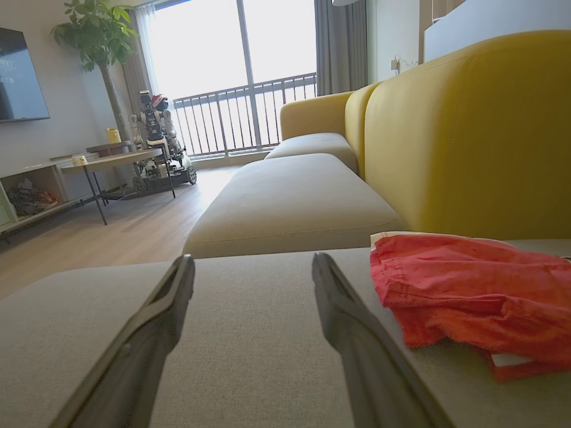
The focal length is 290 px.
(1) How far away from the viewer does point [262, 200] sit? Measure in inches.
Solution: The depth is 35.7 inches.
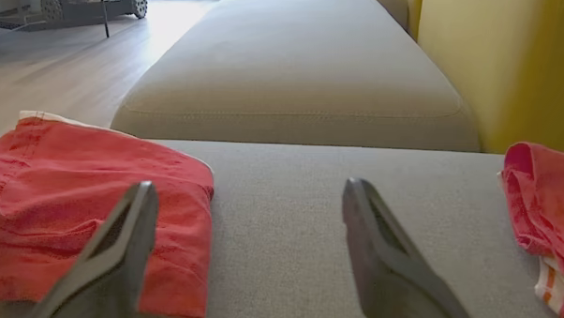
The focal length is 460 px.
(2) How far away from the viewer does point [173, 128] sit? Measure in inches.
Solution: The depth is 26.8 inches.
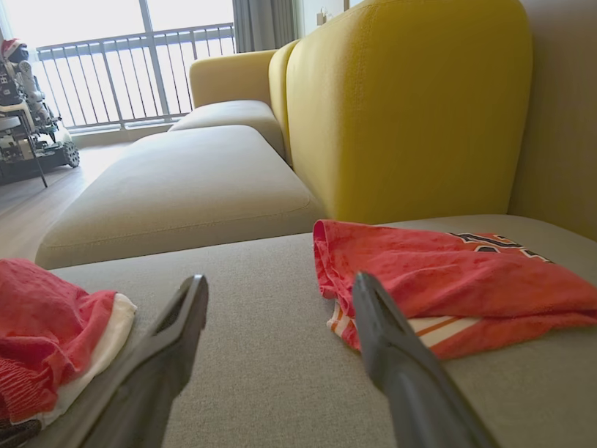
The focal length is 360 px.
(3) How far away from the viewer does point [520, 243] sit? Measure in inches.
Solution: The depth is 17.6 inches.
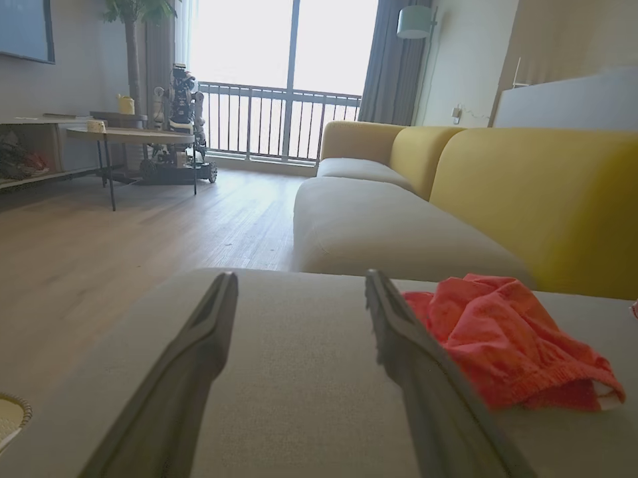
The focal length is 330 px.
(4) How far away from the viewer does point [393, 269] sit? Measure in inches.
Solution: The depth is 30.1 inches.
